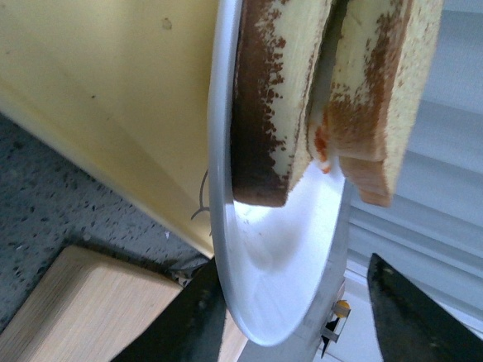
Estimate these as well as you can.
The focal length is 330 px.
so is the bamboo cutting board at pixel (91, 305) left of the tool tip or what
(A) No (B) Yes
(B)
